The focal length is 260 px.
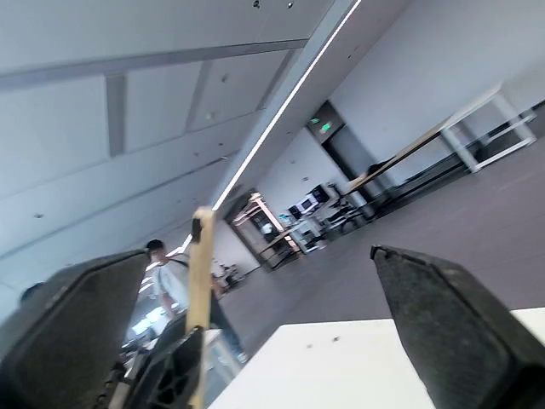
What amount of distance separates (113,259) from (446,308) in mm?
91

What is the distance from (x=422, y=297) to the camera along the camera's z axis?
71 mm

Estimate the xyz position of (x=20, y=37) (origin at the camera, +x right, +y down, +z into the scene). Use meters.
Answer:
(-1.275, -0.948, 1.270)

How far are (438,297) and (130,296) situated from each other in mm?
89

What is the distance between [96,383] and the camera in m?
0.07

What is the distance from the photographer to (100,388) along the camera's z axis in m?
0.07

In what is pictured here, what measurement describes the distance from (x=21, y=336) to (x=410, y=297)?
9.4 centimetres

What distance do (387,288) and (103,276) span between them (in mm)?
87

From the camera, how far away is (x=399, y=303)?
0.08 metres

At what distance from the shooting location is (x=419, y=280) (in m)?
0.07

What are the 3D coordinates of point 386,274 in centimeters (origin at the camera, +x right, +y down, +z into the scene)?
(4.0, 1.8, 8.9)

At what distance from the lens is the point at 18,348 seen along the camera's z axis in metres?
0.05

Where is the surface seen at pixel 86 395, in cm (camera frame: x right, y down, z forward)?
(-4.5, 4.2, 6.2)

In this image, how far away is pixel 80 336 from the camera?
61 millimetres

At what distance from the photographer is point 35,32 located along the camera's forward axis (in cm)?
129.9

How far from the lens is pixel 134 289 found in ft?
0.28

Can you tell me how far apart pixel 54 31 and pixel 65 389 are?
2014mm

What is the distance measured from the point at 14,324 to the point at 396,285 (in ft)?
0.32
